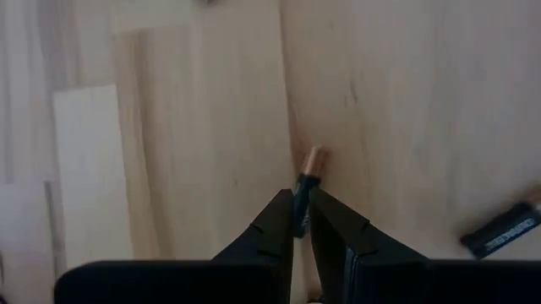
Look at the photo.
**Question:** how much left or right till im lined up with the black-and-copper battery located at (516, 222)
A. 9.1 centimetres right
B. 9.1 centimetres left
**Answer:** A

